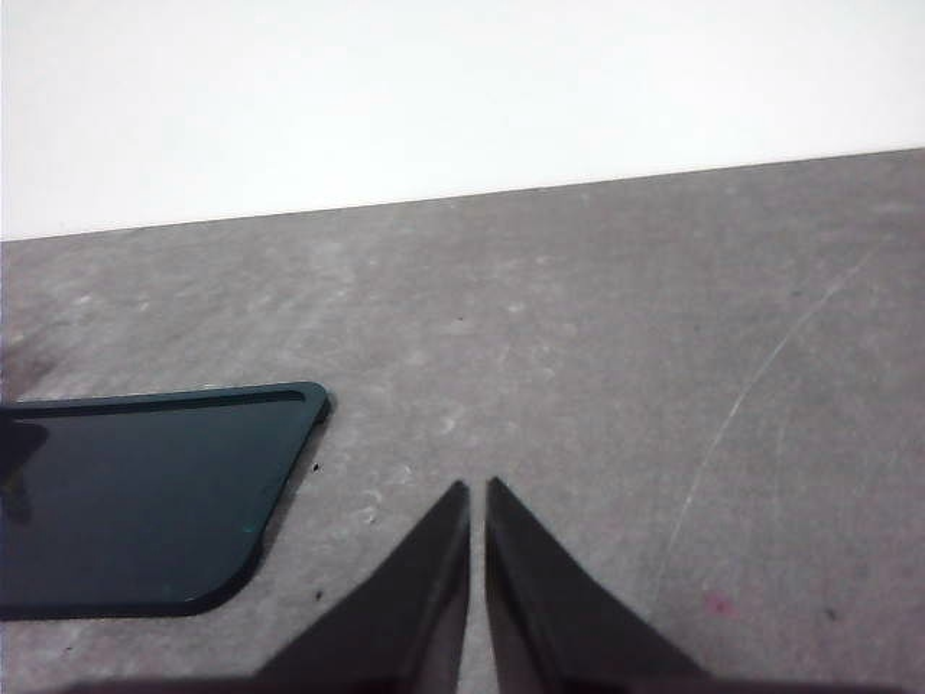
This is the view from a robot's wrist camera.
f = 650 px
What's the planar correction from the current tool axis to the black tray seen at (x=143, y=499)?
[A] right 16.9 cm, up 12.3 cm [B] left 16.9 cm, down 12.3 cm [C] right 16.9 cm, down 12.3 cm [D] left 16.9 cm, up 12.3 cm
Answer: B
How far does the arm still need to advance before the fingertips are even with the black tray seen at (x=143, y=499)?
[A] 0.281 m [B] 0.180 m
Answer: B
